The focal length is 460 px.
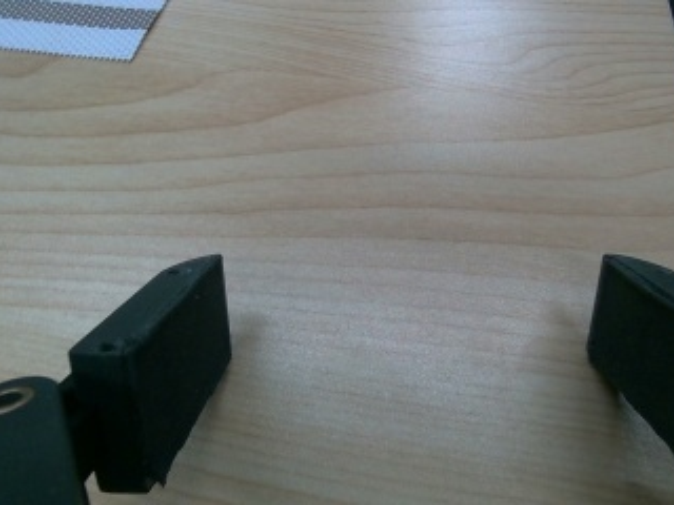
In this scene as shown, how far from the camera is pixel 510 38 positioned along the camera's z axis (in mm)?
149

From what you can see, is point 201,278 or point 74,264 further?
point 74,264

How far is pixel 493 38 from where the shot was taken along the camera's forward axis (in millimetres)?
149

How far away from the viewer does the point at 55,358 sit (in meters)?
0.108

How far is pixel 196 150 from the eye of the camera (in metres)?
0.134

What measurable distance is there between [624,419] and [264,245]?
0.299 feet

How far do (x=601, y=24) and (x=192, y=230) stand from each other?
5.92 inches

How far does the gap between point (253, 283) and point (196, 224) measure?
24 mm

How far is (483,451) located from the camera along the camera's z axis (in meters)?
0.092

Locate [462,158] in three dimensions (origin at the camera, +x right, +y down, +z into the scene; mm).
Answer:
(35, -26, 127)

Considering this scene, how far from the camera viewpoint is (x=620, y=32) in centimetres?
14.8

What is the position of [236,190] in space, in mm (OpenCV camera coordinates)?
(-27, -17, 126)

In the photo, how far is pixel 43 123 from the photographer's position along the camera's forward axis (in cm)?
14.2

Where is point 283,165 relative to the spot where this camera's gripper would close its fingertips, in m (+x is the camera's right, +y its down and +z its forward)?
(-0.032, -0.031, 0.018)

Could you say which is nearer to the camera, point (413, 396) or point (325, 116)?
point (413, 396)

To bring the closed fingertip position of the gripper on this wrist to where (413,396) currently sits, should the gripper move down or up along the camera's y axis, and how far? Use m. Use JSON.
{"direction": "down", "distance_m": 0.025}

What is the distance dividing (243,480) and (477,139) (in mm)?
105

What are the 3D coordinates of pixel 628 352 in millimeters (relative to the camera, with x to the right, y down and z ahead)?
(50, 17, 75)

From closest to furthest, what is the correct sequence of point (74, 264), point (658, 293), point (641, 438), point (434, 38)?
1. point (658, 293)
2. point (641, 438)
3. point (74, 264)
4. point (434, 38)

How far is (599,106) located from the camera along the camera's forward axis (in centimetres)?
13.3

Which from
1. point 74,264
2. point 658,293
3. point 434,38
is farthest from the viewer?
point 434,38

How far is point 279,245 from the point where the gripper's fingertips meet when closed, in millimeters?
34

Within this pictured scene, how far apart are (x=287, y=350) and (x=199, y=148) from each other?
66mm

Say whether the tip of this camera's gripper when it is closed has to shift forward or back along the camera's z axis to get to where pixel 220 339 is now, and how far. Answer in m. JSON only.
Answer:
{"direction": "back", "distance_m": 0.021}

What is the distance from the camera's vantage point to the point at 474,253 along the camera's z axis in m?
0.113

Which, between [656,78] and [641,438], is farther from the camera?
[656,78]

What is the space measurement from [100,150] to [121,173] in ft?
0.038
